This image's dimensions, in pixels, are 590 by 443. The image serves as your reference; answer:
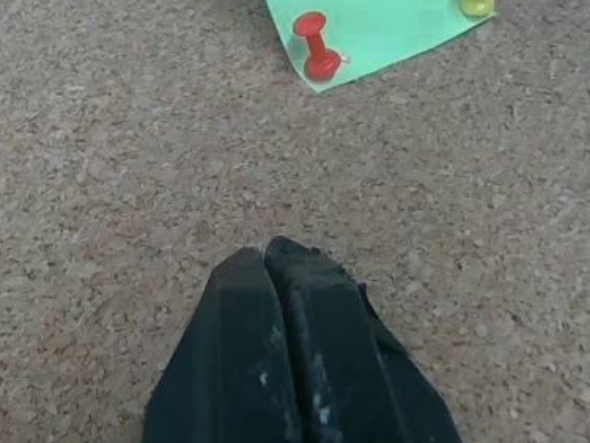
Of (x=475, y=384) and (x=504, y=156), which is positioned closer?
(x=475, y=384)

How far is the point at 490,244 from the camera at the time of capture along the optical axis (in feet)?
0.376

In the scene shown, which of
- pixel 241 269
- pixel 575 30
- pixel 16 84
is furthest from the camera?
pixel 575 30

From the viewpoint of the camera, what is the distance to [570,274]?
113 millimetres

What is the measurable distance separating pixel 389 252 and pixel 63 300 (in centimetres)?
5.6

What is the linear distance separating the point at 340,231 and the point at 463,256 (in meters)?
0.022

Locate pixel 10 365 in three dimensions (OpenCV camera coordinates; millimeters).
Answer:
(-44, 23, 92)

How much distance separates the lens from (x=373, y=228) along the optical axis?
0.114 m

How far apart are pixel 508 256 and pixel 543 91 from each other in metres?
0.045

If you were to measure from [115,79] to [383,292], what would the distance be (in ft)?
0.234

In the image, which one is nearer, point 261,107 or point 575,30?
point 261,107

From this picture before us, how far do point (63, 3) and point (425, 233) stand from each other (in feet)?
0.324

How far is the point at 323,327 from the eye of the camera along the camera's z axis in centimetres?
7.1

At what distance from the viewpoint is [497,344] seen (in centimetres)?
10.4

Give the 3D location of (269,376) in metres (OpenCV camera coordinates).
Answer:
(-0.003, 0.016, 0.064)

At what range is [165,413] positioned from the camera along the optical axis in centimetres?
6.6

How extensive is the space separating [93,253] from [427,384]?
6.1 centimetres

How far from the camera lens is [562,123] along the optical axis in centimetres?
13.4

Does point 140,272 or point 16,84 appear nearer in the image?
point 140,272

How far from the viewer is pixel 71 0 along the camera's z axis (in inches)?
5.59

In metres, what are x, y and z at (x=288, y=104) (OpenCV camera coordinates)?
(-0.002, -0.024, 0.130)

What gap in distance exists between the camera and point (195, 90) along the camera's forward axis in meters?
0.129

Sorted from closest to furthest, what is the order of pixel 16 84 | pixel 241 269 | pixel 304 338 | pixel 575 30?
pixel 304 338
pixel 241 269
pixel 16 84
pixel 575 30
